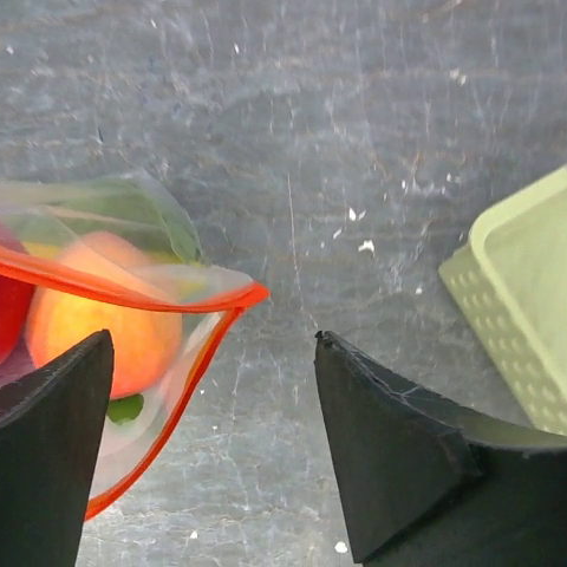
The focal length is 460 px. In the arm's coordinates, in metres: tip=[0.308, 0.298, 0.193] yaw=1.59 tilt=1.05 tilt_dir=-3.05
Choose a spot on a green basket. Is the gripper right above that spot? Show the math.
Green basket: at (521, 280)
Going straight down, the gripper lands at: (249, 349)
Offset right in the picture ~ 0.184 m
Offset up in the picture ~ 0.043 m
Picture right, in the arm's axes = (cos(yaw), sin(yaw)) = (cos(1.59), sin(1.59)) = (-0.019, 1.000)
Picture up, in the arm's axes = (-sin(yaw), cos(yaw)) = (-1.000, -0.019)
Move = offset right * picture right + offset up * picture up = 0.184 * (-0.019, 1.000) + 0.043 * (-1.000, -0.019) = (-0.046, 0.183) m
Target = tip + move = (0.308, 0.298) + (-0.046, 0.183) = (0.262, 0.481) m
Distance to move = sqrt((-0.046)**2 + 0.183**2) = 0.189 m
Lined up (within 0.02 m)? 0.189 >= 0.02, so no
